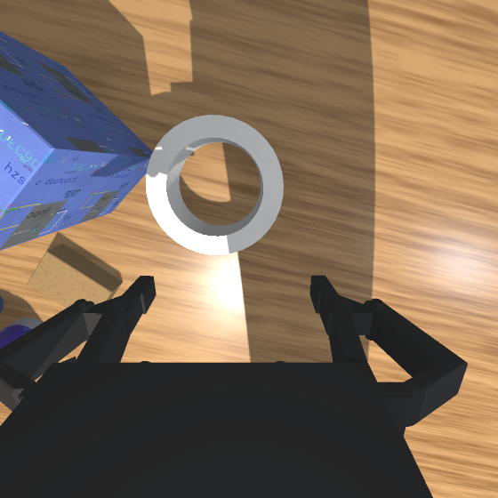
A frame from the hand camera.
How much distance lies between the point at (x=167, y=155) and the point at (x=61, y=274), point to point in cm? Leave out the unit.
15.1
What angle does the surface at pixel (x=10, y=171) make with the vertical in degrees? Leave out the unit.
90
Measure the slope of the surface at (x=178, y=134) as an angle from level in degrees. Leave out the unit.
0
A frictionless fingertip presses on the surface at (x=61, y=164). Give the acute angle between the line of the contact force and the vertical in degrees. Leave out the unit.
90
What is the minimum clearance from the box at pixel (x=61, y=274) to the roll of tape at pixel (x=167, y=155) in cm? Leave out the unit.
8.5
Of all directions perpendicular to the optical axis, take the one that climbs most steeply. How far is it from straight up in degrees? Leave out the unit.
75
